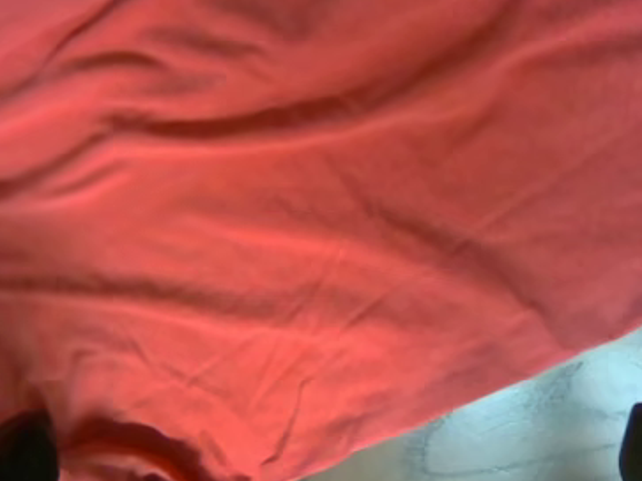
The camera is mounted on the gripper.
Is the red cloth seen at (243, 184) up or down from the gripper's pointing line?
Down.
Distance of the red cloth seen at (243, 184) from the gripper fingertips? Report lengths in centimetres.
23 cm.
